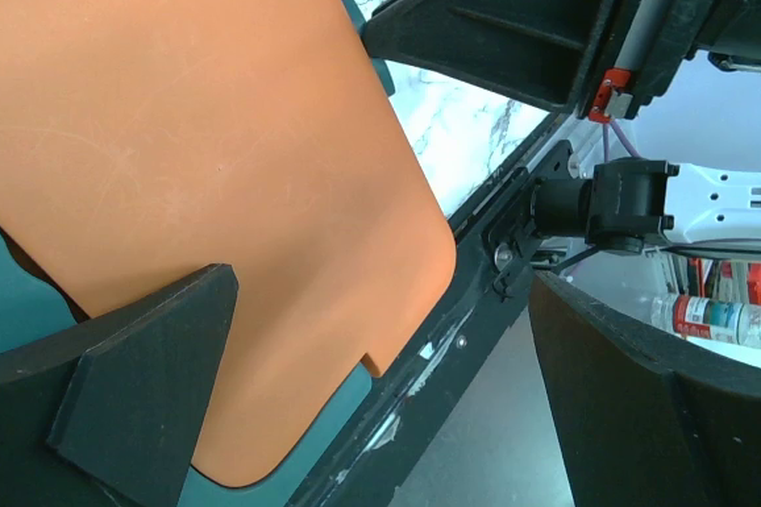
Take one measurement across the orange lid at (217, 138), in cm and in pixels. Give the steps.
Actual size ≈ 12.1 cm
Opposite edges: (11, 240), (371, 64)
Size in the image = √((371 − 11)² + (240 − 64)²) = 401 px
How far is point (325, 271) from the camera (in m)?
0.176
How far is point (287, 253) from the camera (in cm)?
16.5
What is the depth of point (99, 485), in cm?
8.5
